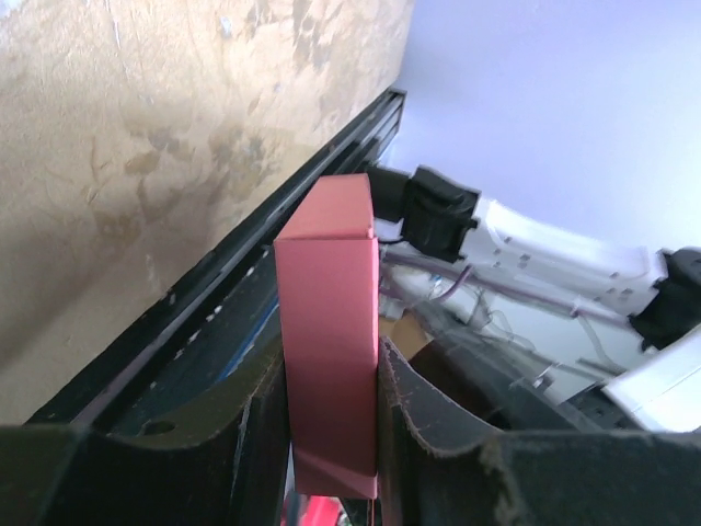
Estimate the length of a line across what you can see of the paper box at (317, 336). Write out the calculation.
Physical span: about 2.5 cm
Edges: (282, 336), (378, 336)
Span in pixels = 378 - 282 = 96 px
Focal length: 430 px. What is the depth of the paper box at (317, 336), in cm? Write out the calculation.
Distance from the camera = focal length * physical span / span in pixels = 430 * 2.5 / 96 = 11.2 cm
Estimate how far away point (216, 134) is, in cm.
20.3
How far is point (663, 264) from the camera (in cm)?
42.2
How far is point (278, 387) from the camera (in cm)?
9.8
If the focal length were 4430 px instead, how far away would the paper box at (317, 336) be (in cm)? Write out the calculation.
Distance from the camera = focal length * physical span / span in pixels = 4430 * 2.5 / 96 = 115.4 cm
